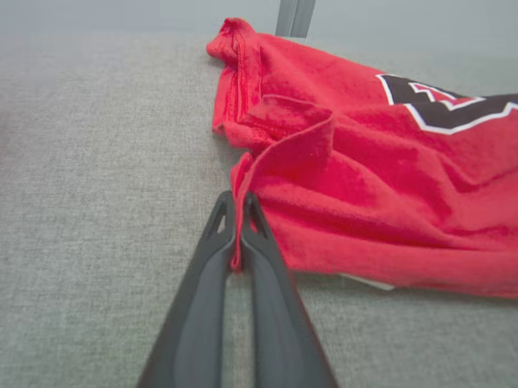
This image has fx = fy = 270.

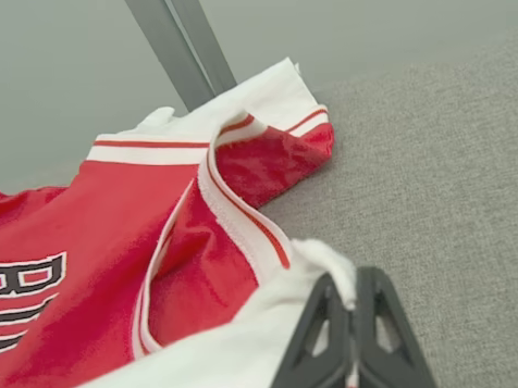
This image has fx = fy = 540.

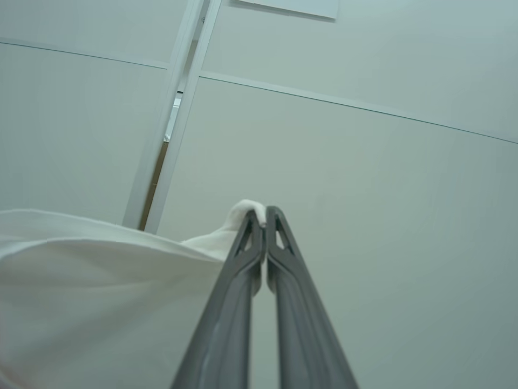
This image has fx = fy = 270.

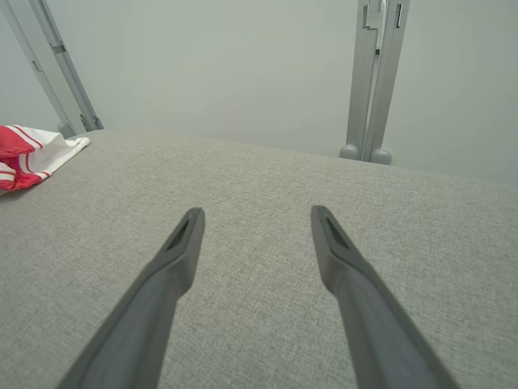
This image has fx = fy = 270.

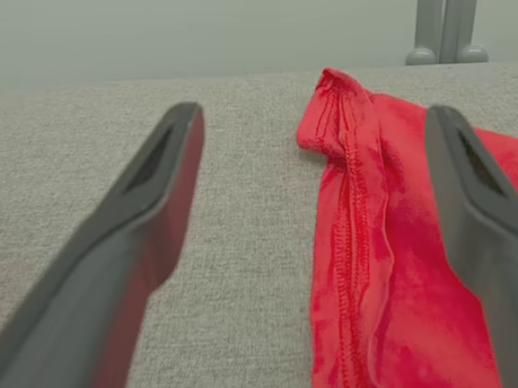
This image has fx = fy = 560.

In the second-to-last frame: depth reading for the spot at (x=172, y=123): 84.0 cm
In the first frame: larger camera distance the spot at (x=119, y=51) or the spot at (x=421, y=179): the spot at (x=119, y=51)
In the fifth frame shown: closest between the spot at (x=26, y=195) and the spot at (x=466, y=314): the spot at (x=466, y=314)
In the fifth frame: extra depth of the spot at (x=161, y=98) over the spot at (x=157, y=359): 15.9 cm
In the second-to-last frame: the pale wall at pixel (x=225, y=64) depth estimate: 63.4 cm
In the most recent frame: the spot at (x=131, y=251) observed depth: 7.7 cm
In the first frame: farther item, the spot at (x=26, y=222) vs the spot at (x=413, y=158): the spot at (x=413, y=158)
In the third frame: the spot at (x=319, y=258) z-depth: 71.1 cm
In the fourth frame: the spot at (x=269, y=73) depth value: 59.7 cm
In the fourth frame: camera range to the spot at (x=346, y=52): 50.2 cm
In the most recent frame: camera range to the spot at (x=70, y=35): 68.7 cm
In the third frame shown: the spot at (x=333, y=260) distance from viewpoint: 71.2 cm
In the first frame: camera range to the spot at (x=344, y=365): 10.7 cm
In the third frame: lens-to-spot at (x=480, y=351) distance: 69.9 cm
